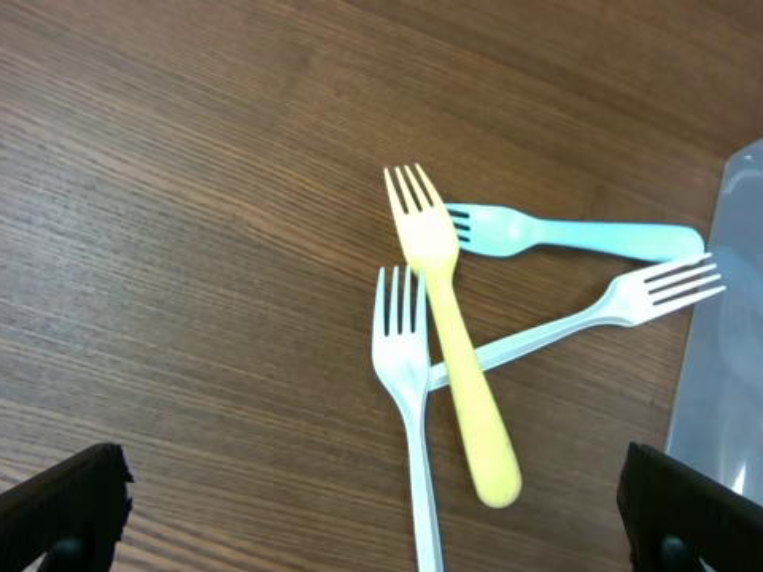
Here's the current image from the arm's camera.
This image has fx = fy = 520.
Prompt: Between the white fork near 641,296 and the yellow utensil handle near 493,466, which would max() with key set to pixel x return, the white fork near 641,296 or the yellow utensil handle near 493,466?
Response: the white fork

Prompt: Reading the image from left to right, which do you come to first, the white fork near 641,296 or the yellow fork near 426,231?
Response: the yellow fork

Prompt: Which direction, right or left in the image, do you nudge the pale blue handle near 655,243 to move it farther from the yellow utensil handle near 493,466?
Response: right

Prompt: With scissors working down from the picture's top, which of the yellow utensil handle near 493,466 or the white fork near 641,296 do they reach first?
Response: the white fork

